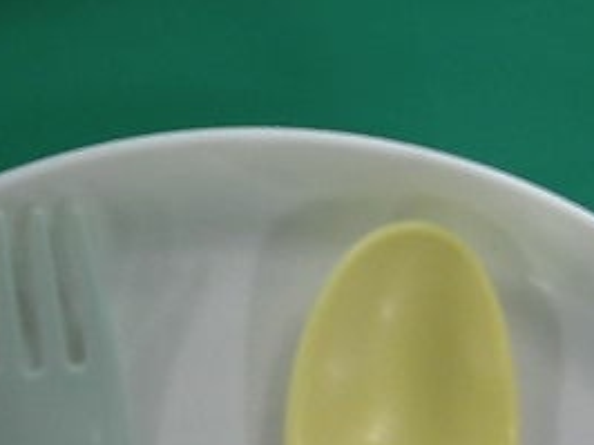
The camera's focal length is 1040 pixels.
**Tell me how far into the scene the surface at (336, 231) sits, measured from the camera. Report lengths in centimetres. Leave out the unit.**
15.2

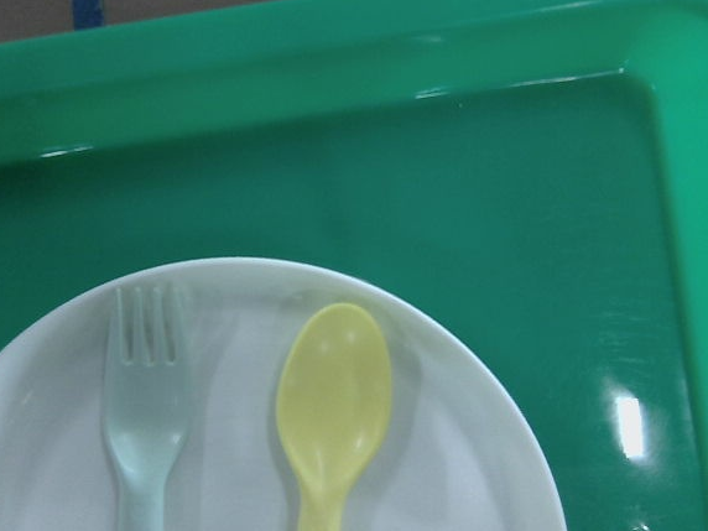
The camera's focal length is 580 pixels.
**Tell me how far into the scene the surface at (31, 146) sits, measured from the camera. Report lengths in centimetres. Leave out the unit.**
17.1

